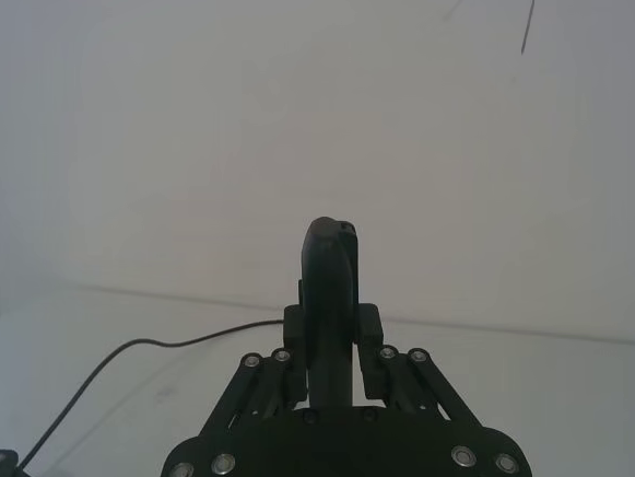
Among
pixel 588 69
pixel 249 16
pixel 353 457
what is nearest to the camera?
pixel 353 457

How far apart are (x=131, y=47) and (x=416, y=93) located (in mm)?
349

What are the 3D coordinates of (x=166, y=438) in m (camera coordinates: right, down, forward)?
(-0.138, 0.183, 0.390)

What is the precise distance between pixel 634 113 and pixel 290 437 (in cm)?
43.6

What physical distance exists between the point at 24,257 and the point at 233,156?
474 mm

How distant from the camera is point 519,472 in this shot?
0.320ft

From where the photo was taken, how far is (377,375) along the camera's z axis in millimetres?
149

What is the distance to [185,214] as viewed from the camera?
0.589m

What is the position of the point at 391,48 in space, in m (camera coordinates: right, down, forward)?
(0.075, -0.191, 0.429)

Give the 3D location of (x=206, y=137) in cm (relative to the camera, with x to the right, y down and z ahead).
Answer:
(-13.9, -12.6, 53.1)

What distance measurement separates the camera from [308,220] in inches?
20.97

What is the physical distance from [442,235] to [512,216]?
0.249ft

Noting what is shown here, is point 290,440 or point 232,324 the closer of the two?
point 290,440

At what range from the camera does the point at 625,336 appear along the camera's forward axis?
0.467 m

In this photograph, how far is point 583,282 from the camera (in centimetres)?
46.1

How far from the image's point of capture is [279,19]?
0.452m

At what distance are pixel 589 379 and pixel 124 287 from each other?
25.08 inches

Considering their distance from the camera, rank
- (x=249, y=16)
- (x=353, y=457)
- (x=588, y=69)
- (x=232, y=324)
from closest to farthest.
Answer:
(x=353, y=457) < (x=588, y=69) < (x=249, y=16) < (x=232, y=324)

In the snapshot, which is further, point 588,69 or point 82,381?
point 82,381

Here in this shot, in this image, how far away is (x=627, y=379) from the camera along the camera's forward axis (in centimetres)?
40.5

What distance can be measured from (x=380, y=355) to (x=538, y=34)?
372 mm

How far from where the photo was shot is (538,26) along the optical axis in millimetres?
384

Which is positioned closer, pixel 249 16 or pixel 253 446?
pixel 253 446
